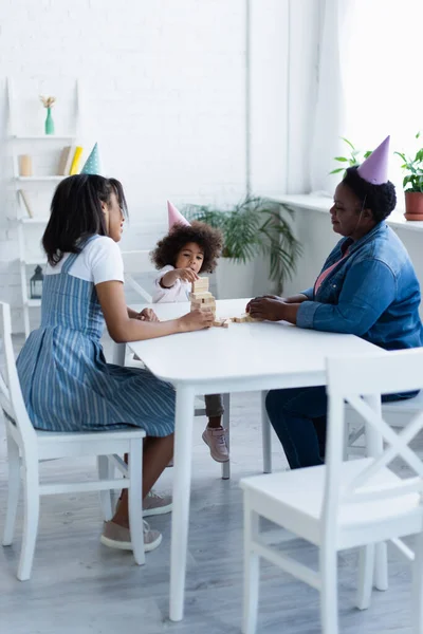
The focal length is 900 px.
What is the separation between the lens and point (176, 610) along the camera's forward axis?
215 centimetres

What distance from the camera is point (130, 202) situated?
570 centimetres

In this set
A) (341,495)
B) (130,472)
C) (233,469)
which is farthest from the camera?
(233,469)

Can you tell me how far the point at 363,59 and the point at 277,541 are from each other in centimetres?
371

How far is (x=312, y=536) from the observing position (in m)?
1.77

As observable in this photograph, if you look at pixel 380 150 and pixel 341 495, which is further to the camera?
pixel 380 150

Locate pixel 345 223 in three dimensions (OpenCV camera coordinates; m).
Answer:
(0.40, -0.28, 2.68)

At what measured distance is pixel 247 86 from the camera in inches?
227

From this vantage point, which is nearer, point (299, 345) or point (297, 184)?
point (299, 345)

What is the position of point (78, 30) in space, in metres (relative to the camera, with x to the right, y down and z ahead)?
(-0.80, -1.73, 5.38)

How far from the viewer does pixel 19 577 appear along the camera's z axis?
235cm

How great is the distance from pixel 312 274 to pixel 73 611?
3659 millimetres

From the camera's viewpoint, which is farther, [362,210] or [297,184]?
[297,184]

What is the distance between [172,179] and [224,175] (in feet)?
1.17

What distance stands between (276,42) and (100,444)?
159 inches

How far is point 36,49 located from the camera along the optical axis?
17.6 ft

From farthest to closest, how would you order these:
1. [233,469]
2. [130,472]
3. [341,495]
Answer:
[233,469] > [130,472] > [341,495]

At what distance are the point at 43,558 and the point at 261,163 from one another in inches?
153

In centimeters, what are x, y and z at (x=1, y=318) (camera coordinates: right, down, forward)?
(-53, 0, 227)

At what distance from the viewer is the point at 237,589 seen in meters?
2.32

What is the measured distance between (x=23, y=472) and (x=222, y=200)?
3.77 meters

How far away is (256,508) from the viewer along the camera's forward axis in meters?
1.94

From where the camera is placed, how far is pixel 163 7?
551 cm
